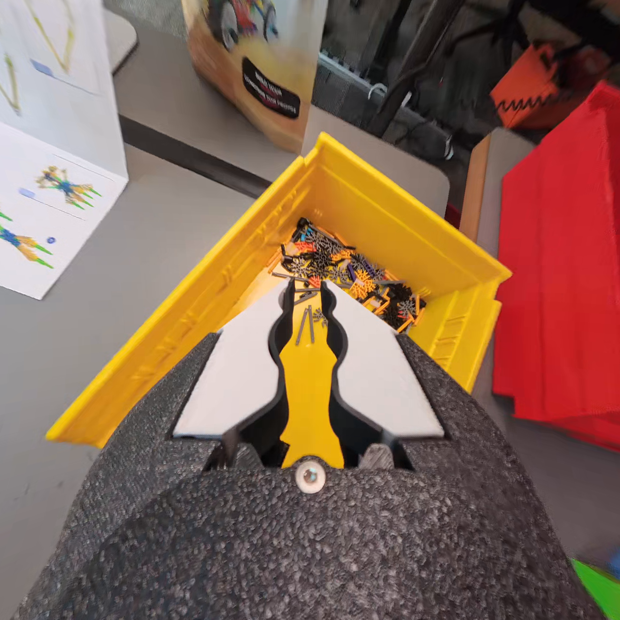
The point at 545,491 lies at roughly 9 in from the camera.
Along the camera's viewing axis, the point at 222,533 is 2 in out.
The point at 568,496 has a depth from the camera of 10 in.
A string stretched from the point at 180,0 to the point at 397,335 would measure 78 in.
The depth of the point at 180,0 is 49 in.
In this image, the depth of the point at 308,132 is roughly 14 in.
The distance from the camera to the point at 397,335 is 4 in.
The 3D distance between the point at 568,496 and the point at 545,491 comes to 1 in.
